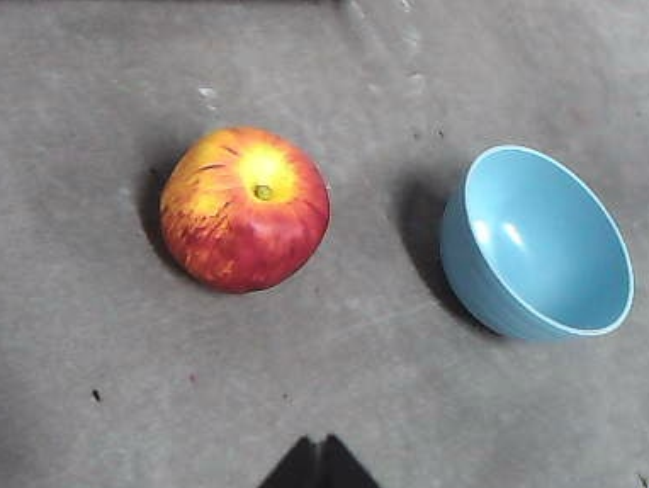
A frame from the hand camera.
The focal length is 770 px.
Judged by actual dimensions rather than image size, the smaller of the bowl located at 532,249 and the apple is the apple.
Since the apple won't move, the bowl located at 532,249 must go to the left in the image to meet it.
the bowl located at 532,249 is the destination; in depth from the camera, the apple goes farther
